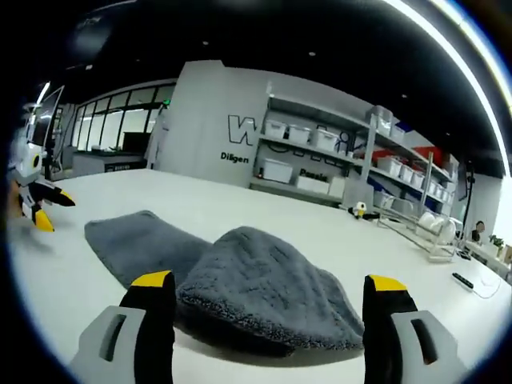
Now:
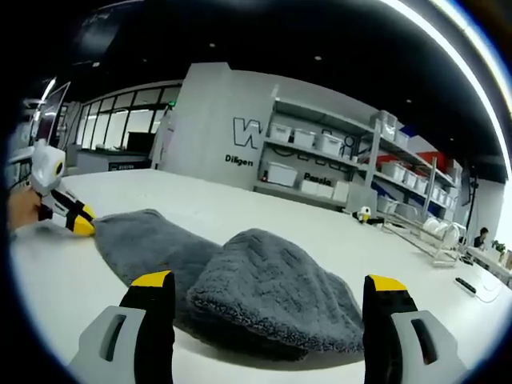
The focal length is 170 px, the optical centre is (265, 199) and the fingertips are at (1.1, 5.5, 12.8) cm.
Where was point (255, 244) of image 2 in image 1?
[244, 242]
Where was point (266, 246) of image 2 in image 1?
[255, 244]
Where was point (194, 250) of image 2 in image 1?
[187, 248]
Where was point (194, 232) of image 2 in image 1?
[187, 231]
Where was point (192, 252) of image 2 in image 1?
[185, 251]
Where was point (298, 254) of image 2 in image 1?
[287, 251]
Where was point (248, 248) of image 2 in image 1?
[237, 246]
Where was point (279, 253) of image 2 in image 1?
[268, 250]
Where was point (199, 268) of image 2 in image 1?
[190, 266]
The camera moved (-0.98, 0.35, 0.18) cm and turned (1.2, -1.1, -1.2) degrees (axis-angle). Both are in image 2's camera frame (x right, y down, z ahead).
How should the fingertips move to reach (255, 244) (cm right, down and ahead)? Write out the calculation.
Match in image 1: (244, 242)
Lens distortion: small
Without the rotation = (244, 242) rotated by (-1.2, 1.1, 1.2) degrees = (246, 245)
Parallax in x = 246 - 255 = -9 px, too small to triangulate
Depth by eye ≈ 21.2 cm
Right of the camera ≈ -1.3 cm
Down from the camera ≈ 5.8 cm
Offset = (right, down, depth) - fingertips = (-1.3, 5.8, 21.2) - (1.1, 5.5, 12.8) = (-2.4, 0.3, 8.4) cm
Would closing now pinch that exact spot? no
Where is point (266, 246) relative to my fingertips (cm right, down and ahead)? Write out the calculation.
Match in image 1: (255, 244)
Lens distortion: small
Without the rotation = (255, 244) rotated by (-1.2, 1.1, 1.2) degrees = (257, 248)
Parallax in x = 257 - 266 = -9 px, too small to triangulate
Depth by eye ≈ 21.3 cm
Right of the camera ≈ 0.1 cm
Down from the camera ≈ 6.1 cm
Offset = (right, down, depth) - fingertips = (0.1, 6.1, 21.3) - (1.1, 5.5, 12.8) = (-1.0, 0.6, 8.5) cm
Would closing now pinch that exact spot? no
